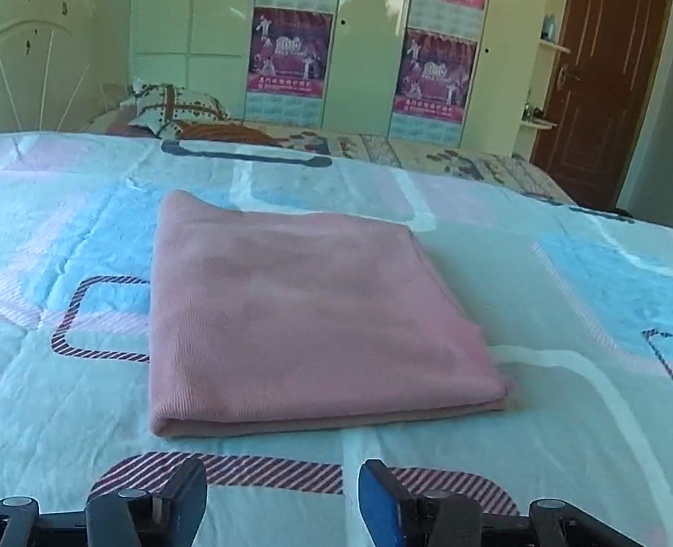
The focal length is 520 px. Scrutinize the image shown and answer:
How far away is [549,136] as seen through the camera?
3215 millimetres

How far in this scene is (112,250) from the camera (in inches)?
18.01

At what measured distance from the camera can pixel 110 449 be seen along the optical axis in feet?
0.872

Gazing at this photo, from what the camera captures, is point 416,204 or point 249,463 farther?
point 416,204

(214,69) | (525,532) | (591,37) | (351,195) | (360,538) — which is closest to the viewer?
(525,532)

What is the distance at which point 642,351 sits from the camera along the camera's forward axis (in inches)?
18.50

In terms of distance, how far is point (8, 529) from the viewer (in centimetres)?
7.0

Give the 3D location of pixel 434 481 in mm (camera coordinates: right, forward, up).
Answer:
(61, 291, -123)

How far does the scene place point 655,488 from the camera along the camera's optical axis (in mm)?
307

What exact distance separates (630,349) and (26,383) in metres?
0.533

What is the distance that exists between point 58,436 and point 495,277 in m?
0.440

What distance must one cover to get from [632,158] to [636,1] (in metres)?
1.161

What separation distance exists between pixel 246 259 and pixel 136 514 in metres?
0.324

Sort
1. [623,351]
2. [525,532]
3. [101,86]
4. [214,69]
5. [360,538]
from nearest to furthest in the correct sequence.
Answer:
[525,532] < [360,538] < [623,351] < [101,86] < [214,69]

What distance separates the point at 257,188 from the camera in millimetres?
629

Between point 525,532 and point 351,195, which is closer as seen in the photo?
point 525,532

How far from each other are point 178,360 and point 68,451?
0.285 feet

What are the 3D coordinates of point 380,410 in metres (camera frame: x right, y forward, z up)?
(0.028, 0.320, -0.085)

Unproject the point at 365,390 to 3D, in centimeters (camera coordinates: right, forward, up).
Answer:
(1.9, 32.3, -7.3)

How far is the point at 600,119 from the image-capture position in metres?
3.188

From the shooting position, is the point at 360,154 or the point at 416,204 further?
the point at 360,154

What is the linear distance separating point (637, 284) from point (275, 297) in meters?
0.501

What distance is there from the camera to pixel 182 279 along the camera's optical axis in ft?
1.192
